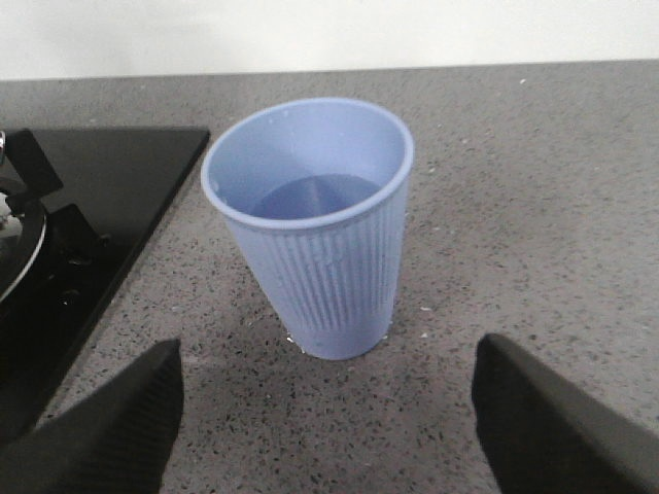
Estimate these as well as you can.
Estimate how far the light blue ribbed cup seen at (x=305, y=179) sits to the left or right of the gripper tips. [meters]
left by 0.011
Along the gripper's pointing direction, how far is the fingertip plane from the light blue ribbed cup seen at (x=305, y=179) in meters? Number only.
0.120
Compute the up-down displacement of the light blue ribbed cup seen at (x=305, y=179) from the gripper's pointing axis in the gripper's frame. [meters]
up by 0.016
